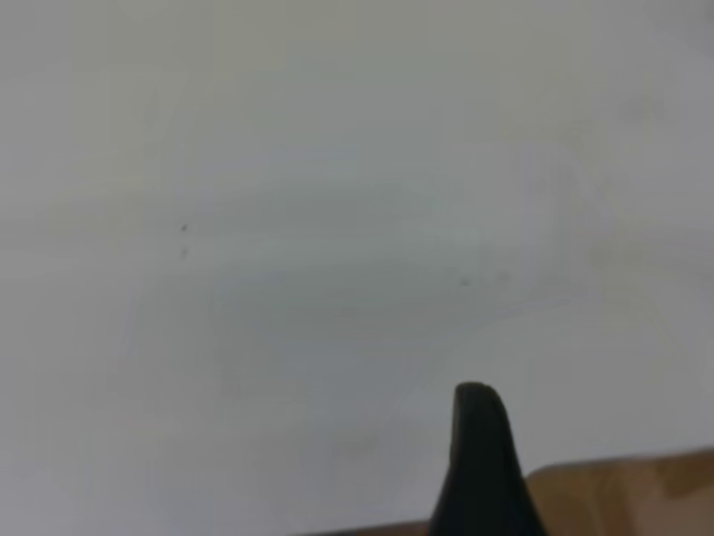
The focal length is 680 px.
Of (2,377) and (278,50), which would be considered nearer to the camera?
(2,377)

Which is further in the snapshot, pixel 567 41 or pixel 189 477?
pixel 567 41

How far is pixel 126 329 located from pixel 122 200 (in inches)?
4.10

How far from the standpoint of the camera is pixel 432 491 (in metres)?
0.44

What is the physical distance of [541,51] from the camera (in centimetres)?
58.0

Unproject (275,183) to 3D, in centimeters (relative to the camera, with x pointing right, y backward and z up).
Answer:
(-6.9, -52.6, 7.1)

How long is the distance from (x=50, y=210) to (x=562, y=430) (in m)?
0.40

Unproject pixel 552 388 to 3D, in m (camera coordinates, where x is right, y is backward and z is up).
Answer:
(0.127, -0.464, -0.076)

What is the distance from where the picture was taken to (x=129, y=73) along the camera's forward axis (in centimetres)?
56.5

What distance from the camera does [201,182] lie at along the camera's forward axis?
0.52 meters

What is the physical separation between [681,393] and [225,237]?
33.6cm

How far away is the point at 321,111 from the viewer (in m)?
0.55

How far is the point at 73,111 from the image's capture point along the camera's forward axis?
54.9 cm

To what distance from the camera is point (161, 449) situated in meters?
0.45

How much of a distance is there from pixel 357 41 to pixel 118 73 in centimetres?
19.9

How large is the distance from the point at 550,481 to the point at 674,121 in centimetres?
30.9

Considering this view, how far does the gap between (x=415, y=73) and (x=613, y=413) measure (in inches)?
12.16

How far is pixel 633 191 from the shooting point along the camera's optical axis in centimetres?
52.7

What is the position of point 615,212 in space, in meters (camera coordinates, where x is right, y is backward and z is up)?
(0.189, -0.520, 0.048)

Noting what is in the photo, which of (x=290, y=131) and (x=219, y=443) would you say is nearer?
(x=219, y=443)

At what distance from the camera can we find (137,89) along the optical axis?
1.831 ft
